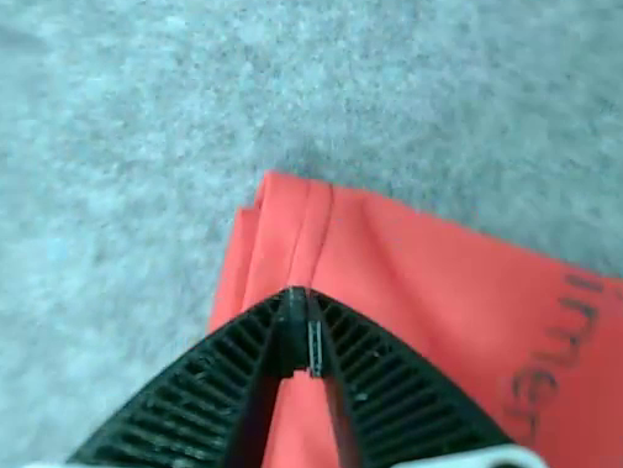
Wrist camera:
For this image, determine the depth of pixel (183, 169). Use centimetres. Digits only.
17
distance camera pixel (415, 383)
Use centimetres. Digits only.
10
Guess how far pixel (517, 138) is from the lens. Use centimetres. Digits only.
16
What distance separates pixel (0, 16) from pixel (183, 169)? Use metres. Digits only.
0.07
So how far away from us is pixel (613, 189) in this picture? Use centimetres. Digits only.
16
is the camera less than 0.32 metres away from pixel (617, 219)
Yep.
